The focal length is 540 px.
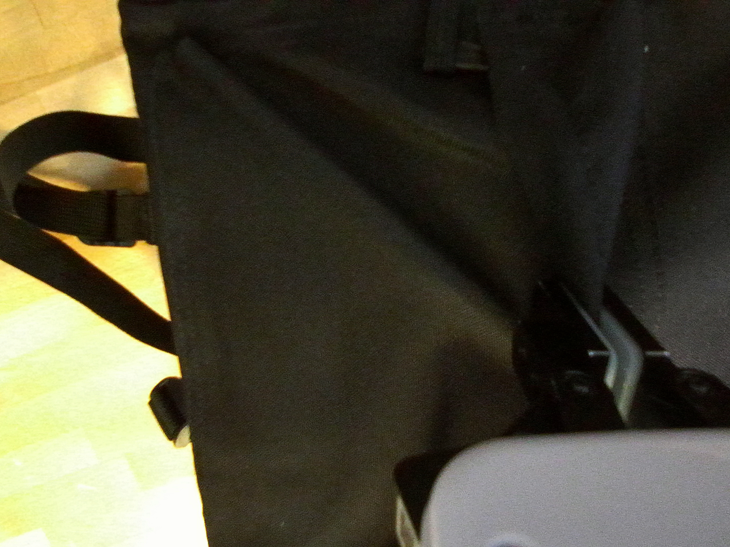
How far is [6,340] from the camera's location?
33.8cm

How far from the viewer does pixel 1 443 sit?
348mm

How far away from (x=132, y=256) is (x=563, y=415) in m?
0.293

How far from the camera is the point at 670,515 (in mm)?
69

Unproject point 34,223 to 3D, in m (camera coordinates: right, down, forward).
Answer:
(-0.190, -0.029, 0.308)

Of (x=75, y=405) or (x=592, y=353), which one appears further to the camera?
(x=75, y=405)

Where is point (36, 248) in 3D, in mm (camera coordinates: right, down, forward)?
(-195, -14, 317)

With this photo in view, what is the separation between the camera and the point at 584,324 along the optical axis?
0.131 meters

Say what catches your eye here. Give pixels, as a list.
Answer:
- backpack (325,334)

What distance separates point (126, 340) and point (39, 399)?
0.071m

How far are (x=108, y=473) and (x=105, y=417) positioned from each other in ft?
0.128

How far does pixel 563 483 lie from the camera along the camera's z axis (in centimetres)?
7.4

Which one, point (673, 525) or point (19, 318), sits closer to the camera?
point (673, 525)

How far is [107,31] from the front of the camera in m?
0.313

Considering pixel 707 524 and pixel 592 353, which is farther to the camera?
pixel 592 353

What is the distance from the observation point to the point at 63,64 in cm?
31.5

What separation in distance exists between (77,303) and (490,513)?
0.330 meters

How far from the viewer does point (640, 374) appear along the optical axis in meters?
0.121
